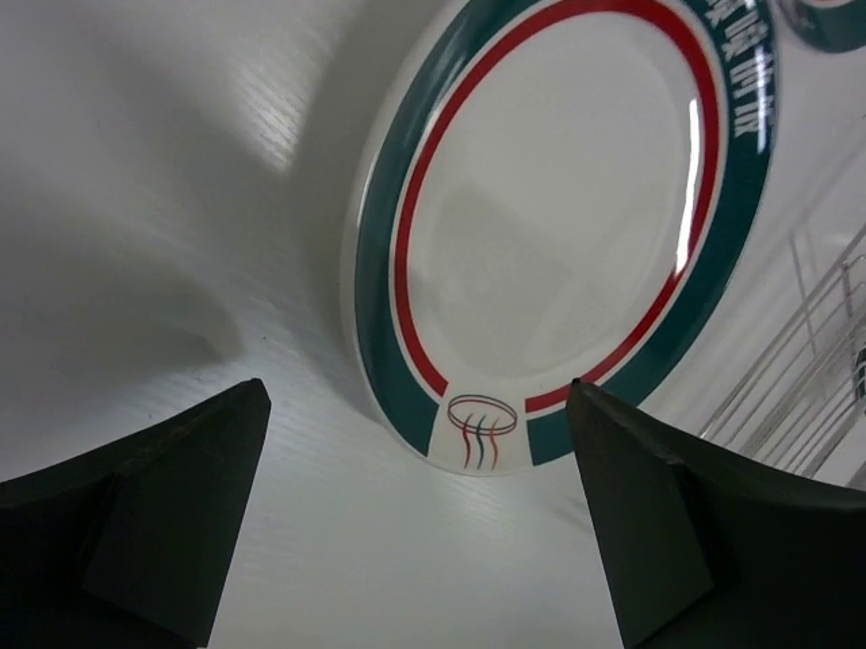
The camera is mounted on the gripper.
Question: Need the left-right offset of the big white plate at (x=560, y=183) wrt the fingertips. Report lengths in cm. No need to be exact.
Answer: 5 centimetres right

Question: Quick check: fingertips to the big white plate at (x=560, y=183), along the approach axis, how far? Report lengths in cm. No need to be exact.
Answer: approximately 8 centimetres

